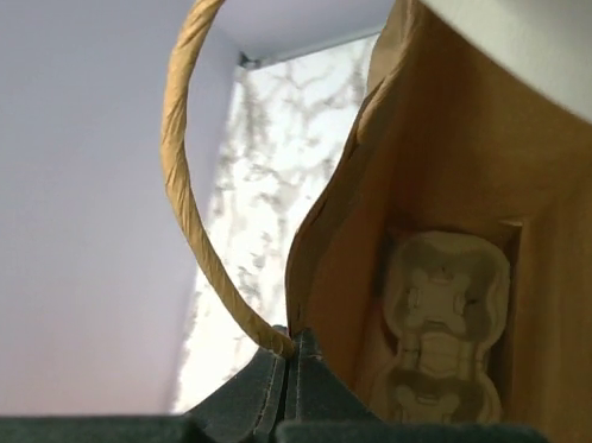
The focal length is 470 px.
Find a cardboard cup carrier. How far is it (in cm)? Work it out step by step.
Pixel: (441, 329)
Edges: (385, 324), (502, 331)
Size in the image = √((502 − 385)² + (331 − 324)²) = 117 px
Physical size ≈ 7.4 cm
Depth = focal length × physical size ÷ size in the image = 470 × 7.4 ÷ 117 = 29.7 cm
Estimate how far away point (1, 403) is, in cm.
45.0
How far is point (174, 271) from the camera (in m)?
0.633
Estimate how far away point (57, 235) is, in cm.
49.5
